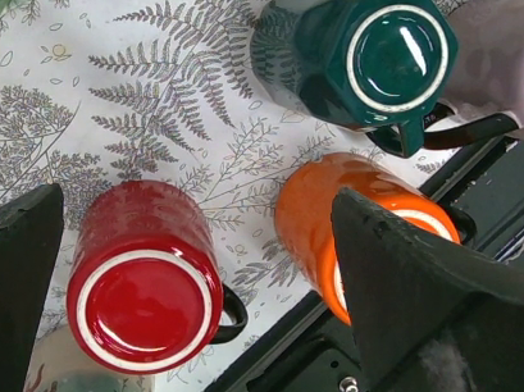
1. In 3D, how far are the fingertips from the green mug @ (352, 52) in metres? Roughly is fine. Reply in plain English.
Looks like 0.11 m.
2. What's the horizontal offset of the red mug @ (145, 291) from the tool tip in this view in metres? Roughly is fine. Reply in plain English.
I'd say 0.03 m left.
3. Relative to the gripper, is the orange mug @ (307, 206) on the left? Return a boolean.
false
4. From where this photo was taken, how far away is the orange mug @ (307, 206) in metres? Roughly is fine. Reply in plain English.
About 0.30 m.
